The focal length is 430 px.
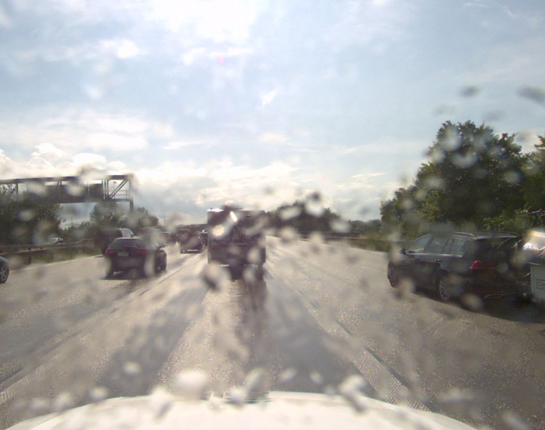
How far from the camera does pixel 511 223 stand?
2305 centimetres

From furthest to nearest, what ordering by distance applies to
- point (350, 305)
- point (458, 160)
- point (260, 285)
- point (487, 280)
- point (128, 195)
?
point (128, 195) → point (458, 160) → point (260, 285) → point (350, 305) → point (487, 280)

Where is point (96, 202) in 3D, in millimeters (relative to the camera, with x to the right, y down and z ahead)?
(-19824, -1413, 46410)

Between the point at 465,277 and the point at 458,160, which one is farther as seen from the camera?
the point at 458,160

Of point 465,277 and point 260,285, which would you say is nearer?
point 465,277

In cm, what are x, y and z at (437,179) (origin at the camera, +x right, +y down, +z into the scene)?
(1168, -253, 3281)

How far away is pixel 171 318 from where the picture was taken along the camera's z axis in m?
7.49

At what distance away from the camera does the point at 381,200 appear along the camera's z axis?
5191cm

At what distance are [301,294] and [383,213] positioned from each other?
45.9 m

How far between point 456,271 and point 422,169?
30080 mm

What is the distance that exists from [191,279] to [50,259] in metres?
13.9

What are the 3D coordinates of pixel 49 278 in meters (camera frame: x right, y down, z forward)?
(-7.67, 2.15, 14.00)

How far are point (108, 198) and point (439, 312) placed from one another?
145 ft

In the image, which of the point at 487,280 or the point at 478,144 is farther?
the point at 478,144

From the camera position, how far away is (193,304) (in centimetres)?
887

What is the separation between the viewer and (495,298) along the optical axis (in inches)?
307

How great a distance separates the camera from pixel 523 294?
7679 millimetres

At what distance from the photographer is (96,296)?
9.96m

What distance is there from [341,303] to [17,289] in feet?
28.9

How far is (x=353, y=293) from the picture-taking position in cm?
1042

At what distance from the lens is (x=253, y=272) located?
616 inches

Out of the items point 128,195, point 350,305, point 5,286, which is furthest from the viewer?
point 128,195

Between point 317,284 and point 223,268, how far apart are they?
14.9 ft
